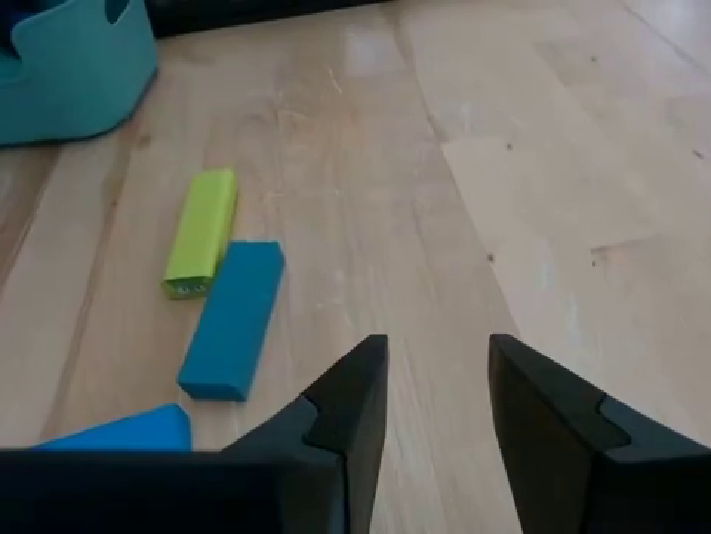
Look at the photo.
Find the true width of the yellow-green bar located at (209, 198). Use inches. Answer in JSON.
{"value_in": 1.0}
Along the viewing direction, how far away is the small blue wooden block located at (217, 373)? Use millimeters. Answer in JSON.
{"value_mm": 183}
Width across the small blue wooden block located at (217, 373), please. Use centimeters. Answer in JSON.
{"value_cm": 2.7}
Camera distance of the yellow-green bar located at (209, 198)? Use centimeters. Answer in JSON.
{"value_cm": 24.9}
